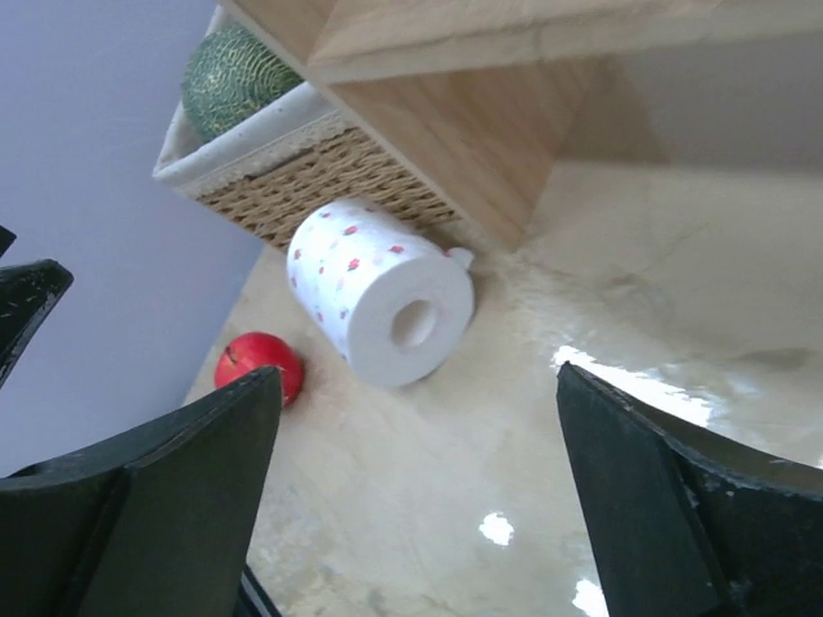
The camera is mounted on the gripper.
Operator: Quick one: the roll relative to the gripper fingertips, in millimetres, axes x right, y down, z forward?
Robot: (-20, -31, 191)
